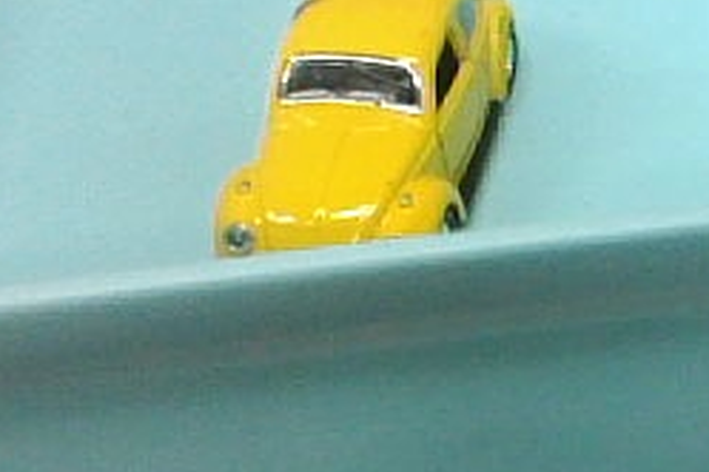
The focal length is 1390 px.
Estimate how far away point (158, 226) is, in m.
0.31
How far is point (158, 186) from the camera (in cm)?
32.1
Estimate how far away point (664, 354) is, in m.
0.17
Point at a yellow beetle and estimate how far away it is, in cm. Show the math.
Position in the image: (400, 52)
Edge pixels: (275, 88), (475, 156)
Apparent size = sqrt((475 - 275)**2 + (156 - 88)**2) = 211 px
Real size ~ 4.5 cm
Distance from the camera = focal length * real size / apparent size = 1390 * 4.5 / 211 = 29.6 cm
